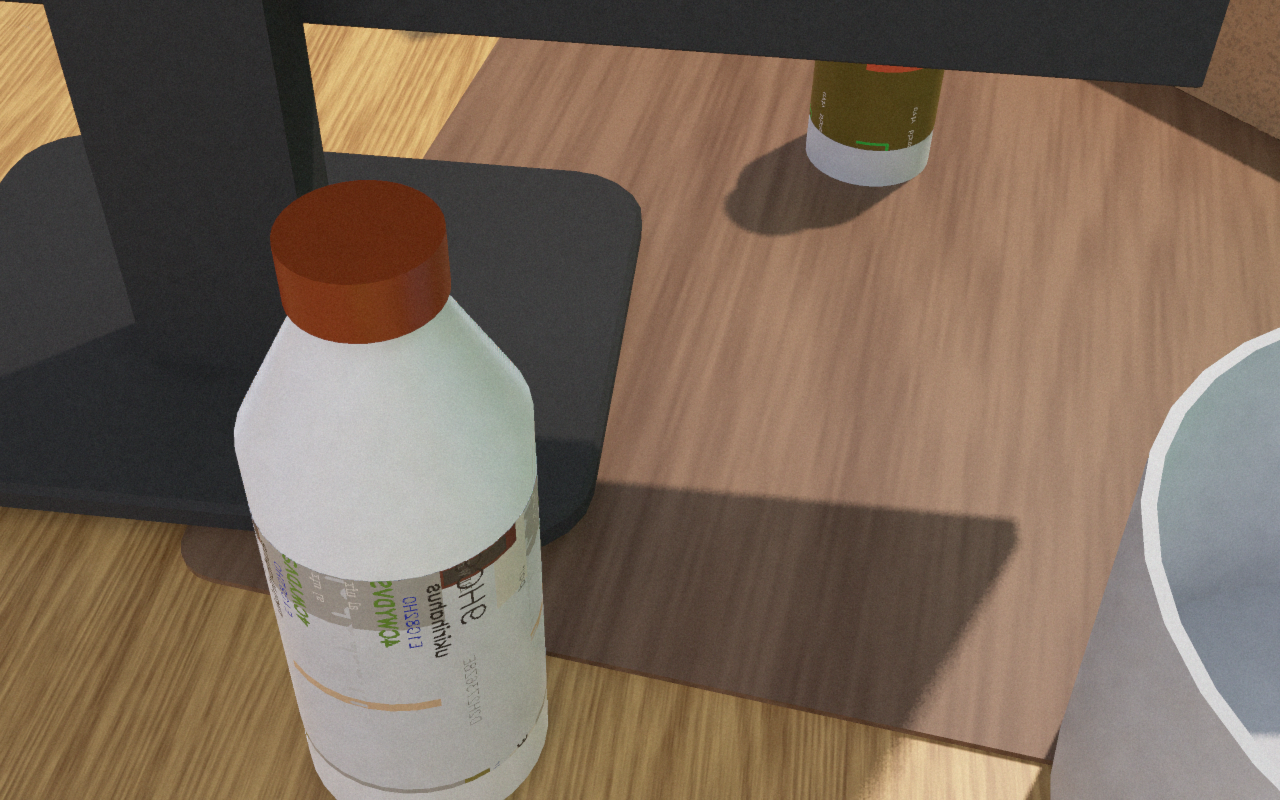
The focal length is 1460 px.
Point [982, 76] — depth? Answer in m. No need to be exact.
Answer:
0.57 metres
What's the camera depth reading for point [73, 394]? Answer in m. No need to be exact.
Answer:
0.42 metres
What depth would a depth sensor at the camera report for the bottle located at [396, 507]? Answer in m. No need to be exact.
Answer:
0.26 metres
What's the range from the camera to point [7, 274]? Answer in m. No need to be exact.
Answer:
0.46 metres
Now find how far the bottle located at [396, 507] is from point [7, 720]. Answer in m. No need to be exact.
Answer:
0.16 metres
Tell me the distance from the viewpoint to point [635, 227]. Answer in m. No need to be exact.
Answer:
0.48 metres
